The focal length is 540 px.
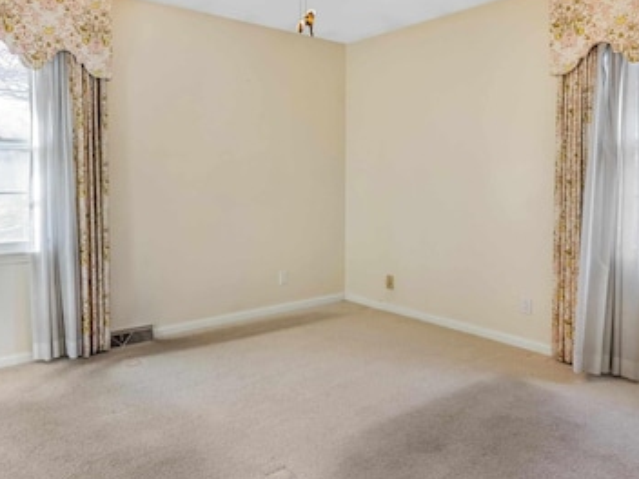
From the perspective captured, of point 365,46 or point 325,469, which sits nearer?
point 325,469

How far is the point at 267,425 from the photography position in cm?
279

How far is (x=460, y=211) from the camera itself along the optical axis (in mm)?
4400

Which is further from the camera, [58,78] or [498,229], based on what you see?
[498,229]

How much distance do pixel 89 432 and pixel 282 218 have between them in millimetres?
2621

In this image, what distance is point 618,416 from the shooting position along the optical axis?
9.78 feet

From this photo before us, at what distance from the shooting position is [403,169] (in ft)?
15.7

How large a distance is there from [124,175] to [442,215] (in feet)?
8.38

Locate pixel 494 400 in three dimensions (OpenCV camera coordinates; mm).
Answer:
(969, 884, 3149)

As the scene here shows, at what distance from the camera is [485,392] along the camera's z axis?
10.6 feet

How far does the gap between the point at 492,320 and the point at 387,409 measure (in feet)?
5.27

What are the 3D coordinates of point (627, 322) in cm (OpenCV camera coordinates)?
(187, 49, 345)

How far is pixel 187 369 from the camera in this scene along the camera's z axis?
352 centimetres

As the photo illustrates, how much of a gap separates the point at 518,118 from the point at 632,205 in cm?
99

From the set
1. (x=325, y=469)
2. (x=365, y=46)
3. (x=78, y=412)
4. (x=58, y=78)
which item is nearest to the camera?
(x=325, y=469)

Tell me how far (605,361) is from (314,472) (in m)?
2.16

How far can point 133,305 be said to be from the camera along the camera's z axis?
403 cm

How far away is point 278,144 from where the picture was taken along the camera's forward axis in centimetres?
479

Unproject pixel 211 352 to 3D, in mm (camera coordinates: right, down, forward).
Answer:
(-770, 788, 3844)

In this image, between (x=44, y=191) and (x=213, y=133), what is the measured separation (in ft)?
4.64

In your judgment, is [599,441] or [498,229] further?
[498,229]

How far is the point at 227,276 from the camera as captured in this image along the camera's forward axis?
15.0 ft

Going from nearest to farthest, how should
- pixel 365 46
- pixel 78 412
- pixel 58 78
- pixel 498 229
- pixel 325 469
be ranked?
1. pixel 325 469
2. pixel 78 412
3. pixel 58 78
4. pixel 498 229
5. pixel 365 46
